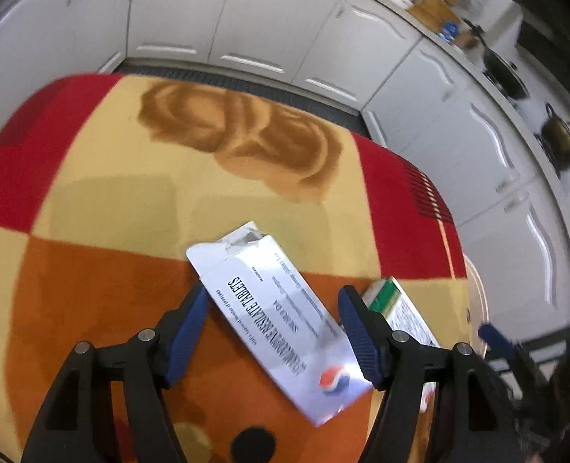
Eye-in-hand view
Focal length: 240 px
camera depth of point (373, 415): 0.130 m
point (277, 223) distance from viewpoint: 0.161 m
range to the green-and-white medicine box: 0.140 m
